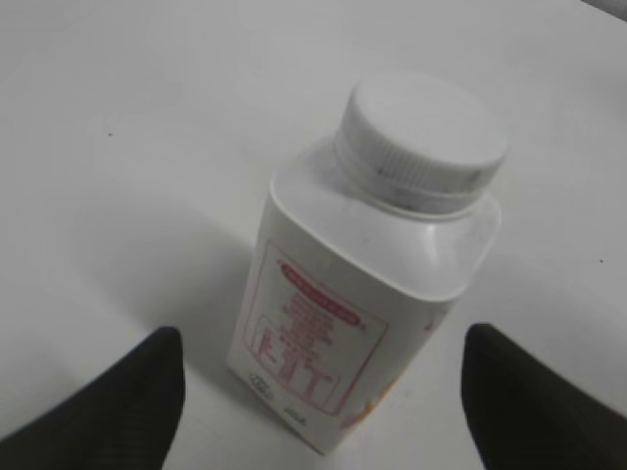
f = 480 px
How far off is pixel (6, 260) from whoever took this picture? 18.6 centimeters.
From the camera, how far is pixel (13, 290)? 18.0 centimeters.
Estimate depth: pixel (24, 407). 15.6 centimeters.
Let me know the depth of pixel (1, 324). 17.1 centimeters.
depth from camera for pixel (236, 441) 16.8 centimeters.
